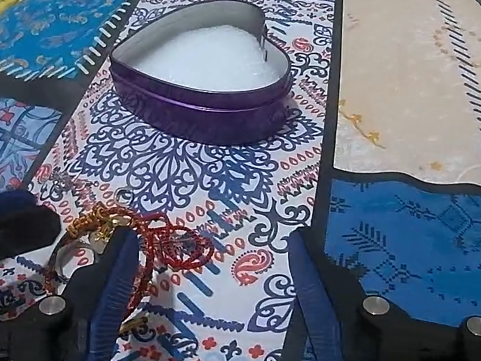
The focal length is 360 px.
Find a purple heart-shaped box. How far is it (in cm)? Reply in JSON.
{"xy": [248, 117], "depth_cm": 17.7}
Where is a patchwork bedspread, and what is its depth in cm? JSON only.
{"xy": [440, 172], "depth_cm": 16.1}
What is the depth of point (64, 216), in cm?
17.3
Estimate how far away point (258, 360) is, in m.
0.105
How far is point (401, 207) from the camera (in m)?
0.148
